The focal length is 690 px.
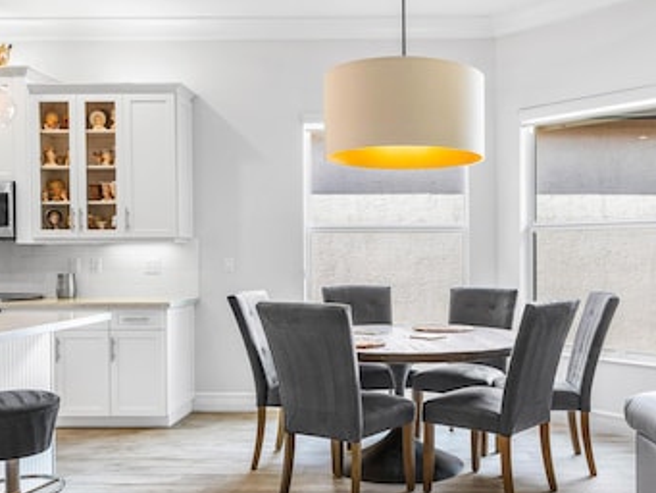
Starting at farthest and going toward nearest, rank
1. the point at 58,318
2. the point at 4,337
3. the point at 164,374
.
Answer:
the point at 164,374, the point at 58,318, the point at 4,337

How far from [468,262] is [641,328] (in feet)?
4.28

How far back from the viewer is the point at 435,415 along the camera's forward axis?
325 centimetres

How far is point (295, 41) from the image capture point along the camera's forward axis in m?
5.26

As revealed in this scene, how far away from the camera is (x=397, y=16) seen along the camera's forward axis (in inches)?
199

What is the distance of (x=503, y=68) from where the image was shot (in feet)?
16.4

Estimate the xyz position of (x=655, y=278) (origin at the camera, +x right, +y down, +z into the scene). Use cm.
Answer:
(216, 21, 433)

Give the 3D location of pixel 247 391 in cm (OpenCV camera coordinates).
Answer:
(-59, 109, 524)

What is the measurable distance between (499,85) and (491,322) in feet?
6.01

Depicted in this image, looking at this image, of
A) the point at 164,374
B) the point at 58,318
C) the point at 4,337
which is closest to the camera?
the point at 4,337

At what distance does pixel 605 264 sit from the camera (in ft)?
15.0

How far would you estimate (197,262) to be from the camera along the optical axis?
210 inches

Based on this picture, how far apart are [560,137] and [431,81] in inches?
82.9

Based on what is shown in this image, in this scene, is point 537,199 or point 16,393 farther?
point 537,199

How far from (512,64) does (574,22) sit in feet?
1.76

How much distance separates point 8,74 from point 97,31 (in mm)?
710

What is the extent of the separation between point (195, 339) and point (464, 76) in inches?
123

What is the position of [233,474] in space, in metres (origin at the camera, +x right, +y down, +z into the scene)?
(-0.50, 1.23, 3.76)

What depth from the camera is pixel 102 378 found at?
15.8 ft

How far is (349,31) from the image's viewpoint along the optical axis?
5.16 meters

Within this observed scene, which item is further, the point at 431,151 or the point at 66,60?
the point at 66,60

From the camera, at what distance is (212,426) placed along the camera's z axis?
482 centimetres
